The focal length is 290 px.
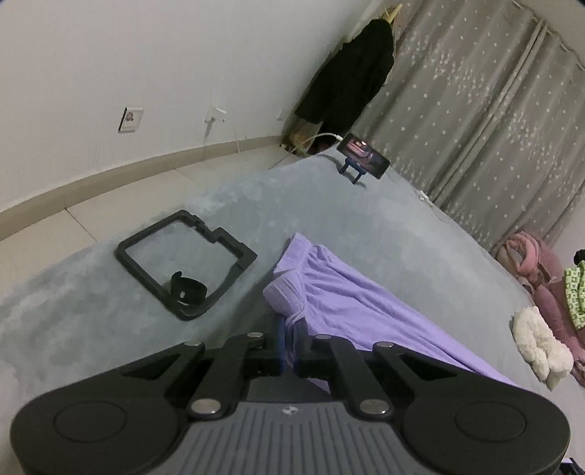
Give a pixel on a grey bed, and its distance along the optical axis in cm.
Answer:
[226, 204], 33.7 cm

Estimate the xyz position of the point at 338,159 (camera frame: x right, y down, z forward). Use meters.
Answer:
(0.158, -0.268, 0.939)

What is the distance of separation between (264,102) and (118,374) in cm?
180.9

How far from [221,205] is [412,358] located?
11.38 inches

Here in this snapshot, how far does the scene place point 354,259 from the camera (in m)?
0.419

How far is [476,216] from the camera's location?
2191 millimetres

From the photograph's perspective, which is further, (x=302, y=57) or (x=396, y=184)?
(x=302, y=57)

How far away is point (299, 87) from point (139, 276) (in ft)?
6.962

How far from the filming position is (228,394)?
6.1 centimetres

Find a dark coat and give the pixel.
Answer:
[348,73]

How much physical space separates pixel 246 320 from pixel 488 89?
2.646m

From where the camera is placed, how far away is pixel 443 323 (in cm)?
42.5

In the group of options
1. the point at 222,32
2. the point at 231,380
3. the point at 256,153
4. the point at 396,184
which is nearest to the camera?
the point at 231,380

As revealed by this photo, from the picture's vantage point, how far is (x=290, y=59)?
151.7 centimetres

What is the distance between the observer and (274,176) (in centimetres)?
48.9

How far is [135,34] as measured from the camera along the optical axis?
572 mm

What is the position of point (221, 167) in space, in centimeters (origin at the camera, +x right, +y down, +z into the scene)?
(-38.5, -38.8, 149.8)

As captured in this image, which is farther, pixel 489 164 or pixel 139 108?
pixel 489 164

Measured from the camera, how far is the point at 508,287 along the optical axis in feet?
3.385
